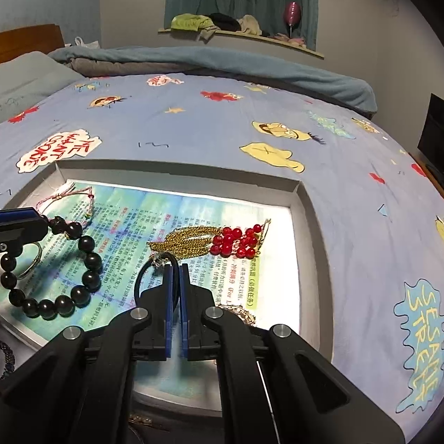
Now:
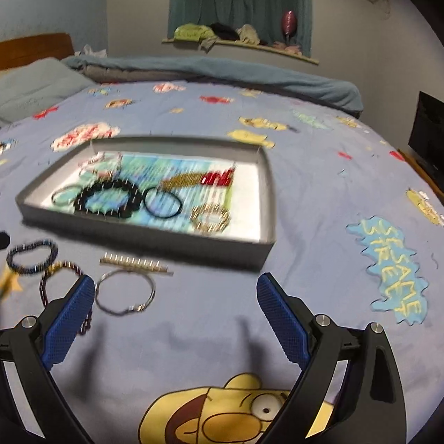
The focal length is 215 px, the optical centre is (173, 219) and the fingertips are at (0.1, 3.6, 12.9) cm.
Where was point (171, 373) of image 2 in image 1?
out of view
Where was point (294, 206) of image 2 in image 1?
[342, 288]
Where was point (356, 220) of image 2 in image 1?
[404, 293]
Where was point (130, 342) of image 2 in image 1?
out of view
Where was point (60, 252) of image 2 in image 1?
[18, 365]
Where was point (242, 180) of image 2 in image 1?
[273, 243]
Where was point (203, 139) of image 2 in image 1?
[214, 169]
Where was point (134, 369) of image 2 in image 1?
out of view
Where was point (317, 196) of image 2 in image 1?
[364, 260]
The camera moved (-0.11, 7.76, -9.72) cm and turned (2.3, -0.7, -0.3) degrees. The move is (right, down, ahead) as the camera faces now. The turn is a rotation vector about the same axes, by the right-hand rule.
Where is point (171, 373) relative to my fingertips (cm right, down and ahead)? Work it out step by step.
Match in image 1: out of view, so can't triangulate
Estimated depth: about 11.1 cm
Right of the camera: about -0.2 cm
Down from the camera: about 9.8 cm
From the fingertips = (right, down, depth) - fingertips = (-0.2, 9.8, 11.1) - (0.1, 3.6, 12.9) = (-0.3, 6.2, -1.8) cm
If I closed now, would that point be between the fingertips? no
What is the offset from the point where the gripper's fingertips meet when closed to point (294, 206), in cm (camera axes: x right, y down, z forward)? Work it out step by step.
Match in image 1: (342, 288)
Lens distortion: too large to triangulate
Estimated depth: about 22.6 cm
Right of the camera: about 14.3 cm
Down from the camera: about -1.6 cm
From the fingertips = (right, down, depth) - fingertips = (14.3, -1.6, 22.6) - (0.1, 3.6, 12.9) = (14.2, -5.2, 9.7) cm
If I closed now, would that point be between the fingertips? no
